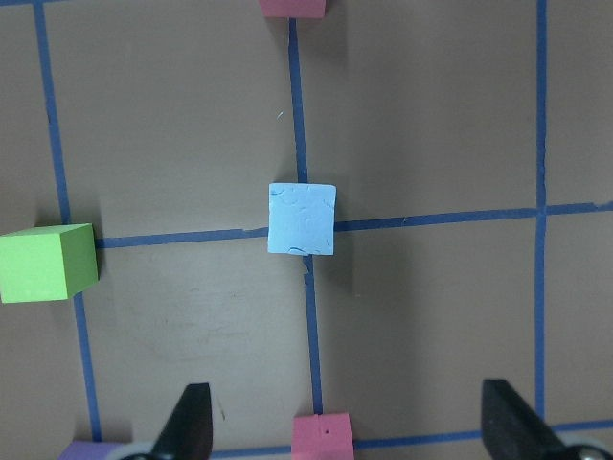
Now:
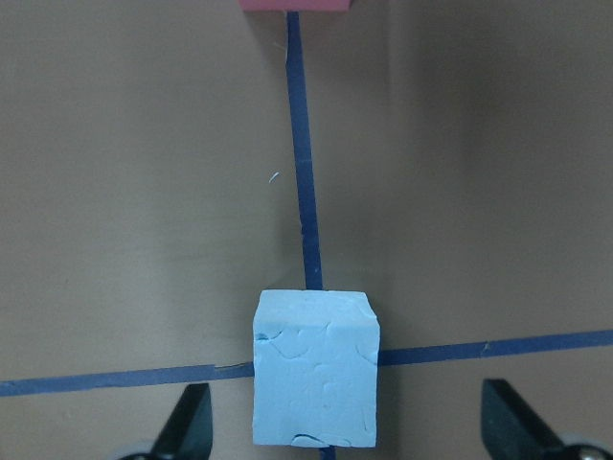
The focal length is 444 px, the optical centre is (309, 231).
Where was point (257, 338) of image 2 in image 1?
[271, 193]
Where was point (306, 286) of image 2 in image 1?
[298, 181]
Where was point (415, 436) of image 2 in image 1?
[362, 275]
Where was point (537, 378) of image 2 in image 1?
[436, 239]
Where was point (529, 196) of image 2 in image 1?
[429, 129]
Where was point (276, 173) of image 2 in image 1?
[281, 113]
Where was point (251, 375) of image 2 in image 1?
[264, 235]
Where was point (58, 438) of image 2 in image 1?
[147, 273]
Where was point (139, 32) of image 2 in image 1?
[203, 28]
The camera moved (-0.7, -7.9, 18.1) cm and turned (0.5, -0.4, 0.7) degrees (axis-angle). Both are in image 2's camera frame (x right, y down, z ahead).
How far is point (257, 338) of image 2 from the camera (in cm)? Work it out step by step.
Same point in image 1: (271, 193)
Lens distortion: small
Without the rotation = (271, 193) rotated by (-0.5, 0.4, -0.7) degrees = (274, 197)
Shift in y = 197 − 338 = -141 px
Pixels from centre = 197 − 231 = -34 px
Depth = (focal length × move down − pixels from centre × move ahead) / shift = (444 × (-7.9) − (-34) × 18.1) / (-141) = (-3507.6 − (-615.4)) / (-141) = -2892.2 / (-141) = 20.5 cm
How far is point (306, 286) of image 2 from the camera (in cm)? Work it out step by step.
Same point in image 1: (298, 181)
Lens distortion: small
Without the rotation = (298, 181) rotated by (-0.5, 0.4, -0.7) degrees = (301, 185)
Shift in y = 185 − 286 = -101 px
Pixels from centre = 185 − 231 = -46 px
Depth = (focal length × move down − pixels from centre × move ahead) / shift = (444 × (-7.9) − (-46) × 18.1) / (-101) = (-3507.6 − (-832.6)) / (-101) = -2675 / (-101) = 26.5 cm
